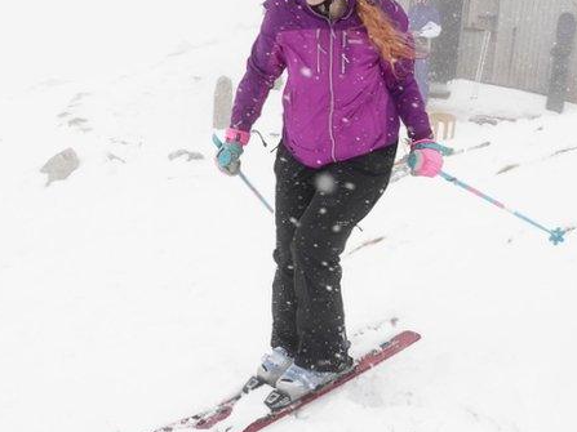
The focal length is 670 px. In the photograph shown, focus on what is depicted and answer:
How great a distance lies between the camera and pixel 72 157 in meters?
15.1

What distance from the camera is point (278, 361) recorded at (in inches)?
167

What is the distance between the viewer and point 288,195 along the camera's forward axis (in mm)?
4017

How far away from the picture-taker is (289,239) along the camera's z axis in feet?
13.3

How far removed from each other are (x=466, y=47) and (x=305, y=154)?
50.6 ft

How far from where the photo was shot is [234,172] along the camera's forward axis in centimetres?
427

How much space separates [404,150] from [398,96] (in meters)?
9.65

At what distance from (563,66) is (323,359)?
14737 millimetres

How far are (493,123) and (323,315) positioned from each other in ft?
42.1

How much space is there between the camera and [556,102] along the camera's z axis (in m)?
16.7

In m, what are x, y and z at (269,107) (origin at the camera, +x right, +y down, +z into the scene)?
(-0.53, -2.91, 17.86)

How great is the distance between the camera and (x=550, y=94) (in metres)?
16.8

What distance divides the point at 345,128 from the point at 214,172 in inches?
398

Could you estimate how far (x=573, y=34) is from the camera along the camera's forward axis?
1644 cm

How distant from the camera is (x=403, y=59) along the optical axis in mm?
3673

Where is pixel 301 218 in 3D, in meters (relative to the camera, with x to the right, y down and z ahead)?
(0.07, 0.01, 3.88)

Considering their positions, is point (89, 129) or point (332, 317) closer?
point (332, 317)

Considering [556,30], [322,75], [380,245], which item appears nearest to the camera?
[322,75]

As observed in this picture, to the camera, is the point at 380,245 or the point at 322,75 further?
the point at 380,245

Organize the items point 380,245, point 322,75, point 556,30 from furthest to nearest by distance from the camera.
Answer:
1. point 556,30
2. point 380,245
3. point 322,75

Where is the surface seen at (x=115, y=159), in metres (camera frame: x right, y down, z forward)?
(-4.08, -1.33, 15.47)

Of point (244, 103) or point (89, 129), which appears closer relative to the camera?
point (244, 103)

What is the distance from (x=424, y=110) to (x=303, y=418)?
6.37 feet
